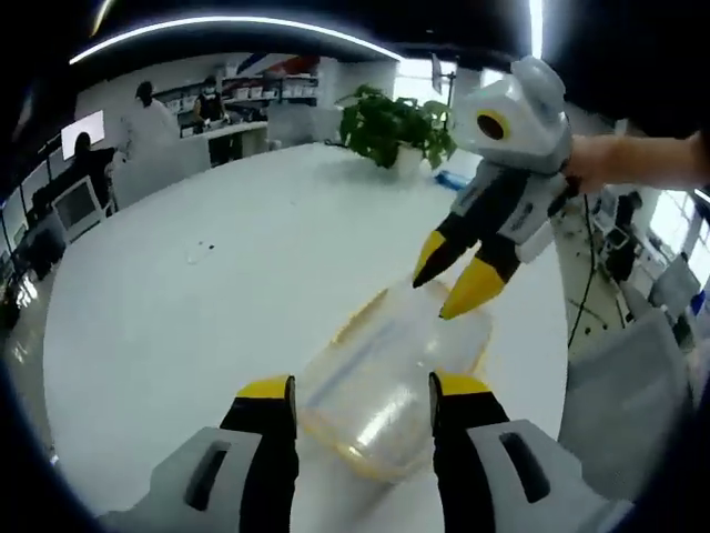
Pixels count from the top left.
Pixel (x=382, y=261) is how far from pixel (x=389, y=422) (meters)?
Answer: They're about 0.242 m apart.
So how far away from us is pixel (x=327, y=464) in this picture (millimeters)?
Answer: It's 147 mm away.
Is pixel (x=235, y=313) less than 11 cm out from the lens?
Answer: no
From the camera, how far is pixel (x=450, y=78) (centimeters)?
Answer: Approximately 153.4 cm.
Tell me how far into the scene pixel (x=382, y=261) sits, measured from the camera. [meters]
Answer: The depth is 0.371 m.
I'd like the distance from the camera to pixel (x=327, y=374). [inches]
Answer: Close to 8.5 in.
